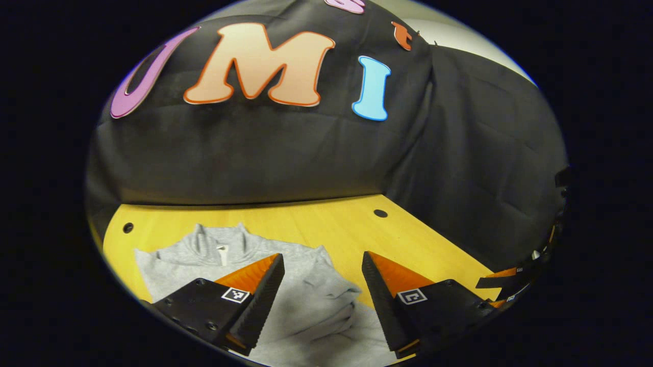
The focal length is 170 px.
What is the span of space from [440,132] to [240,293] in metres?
0.946

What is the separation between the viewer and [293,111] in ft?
1.136

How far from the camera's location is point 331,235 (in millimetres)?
376

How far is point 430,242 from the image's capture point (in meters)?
0.388

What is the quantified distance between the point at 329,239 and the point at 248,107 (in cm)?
38.9

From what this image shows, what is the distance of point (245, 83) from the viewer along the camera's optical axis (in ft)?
0.832

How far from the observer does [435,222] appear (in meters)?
0.748

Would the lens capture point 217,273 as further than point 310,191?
No

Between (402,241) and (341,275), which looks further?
(402,241)

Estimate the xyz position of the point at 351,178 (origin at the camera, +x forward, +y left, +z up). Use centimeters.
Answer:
(52.9, -8.0, 3.5)

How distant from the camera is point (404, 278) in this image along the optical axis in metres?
0.084

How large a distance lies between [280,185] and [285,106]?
0.753 ft

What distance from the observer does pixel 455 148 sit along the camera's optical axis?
0.615 metres

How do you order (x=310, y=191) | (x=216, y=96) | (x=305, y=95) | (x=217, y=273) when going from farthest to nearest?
1. (x=310, y=191)
2. (x=305, y=95)
3. (x=216, y=96)
4. (x=217, y=273)

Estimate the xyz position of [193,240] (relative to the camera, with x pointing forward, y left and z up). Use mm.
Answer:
(234, 272, -122)

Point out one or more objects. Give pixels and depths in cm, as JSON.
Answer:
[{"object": "sleeve", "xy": [331, 290], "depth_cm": 21.8}, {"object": "black cloth wall", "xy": [265, 158], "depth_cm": 37.0}, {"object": "yellow wooden worktop", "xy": [326, 229], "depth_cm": 39.4}, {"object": "grey garment", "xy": [306, 300], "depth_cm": 19.8}]

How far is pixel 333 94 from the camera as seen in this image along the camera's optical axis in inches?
14.45

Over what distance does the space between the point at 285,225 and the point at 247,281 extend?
0.993 ft
